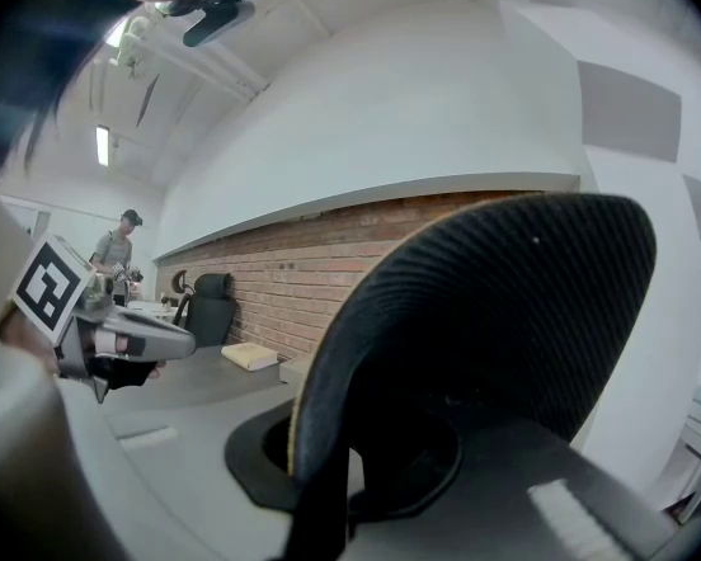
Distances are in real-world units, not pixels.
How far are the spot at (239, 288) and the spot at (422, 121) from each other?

About 127.4 centimetres.

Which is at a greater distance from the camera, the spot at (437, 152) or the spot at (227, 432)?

The spot at (437, 152).

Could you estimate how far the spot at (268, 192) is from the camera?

About 85.1 centimetres.

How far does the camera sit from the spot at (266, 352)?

About 78.5 centimetres.

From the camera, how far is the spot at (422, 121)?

About 49.8 centimetres.

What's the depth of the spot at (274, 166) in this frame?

About 85.6 centimetres.

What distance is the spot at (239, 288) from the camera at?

About 113.0 centimetres.

